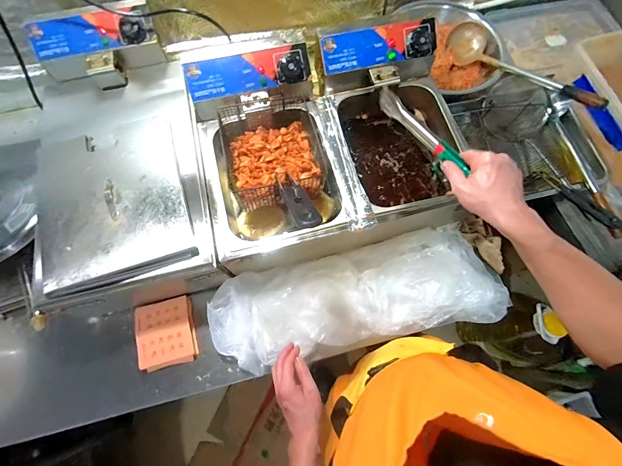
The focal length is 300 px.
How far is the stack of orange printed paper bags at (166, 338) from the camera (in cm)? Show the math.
Opposite edges: (159, 302), (170, 366)
Actual size: about 15.4 cm
Size in pixels = sqrt((170 - 159)^2 + (366 - 302)^2) = 65 px
Depth = focal length * actual size / size in pixels = 300 * 15.4 / 65 = 71.1 cm
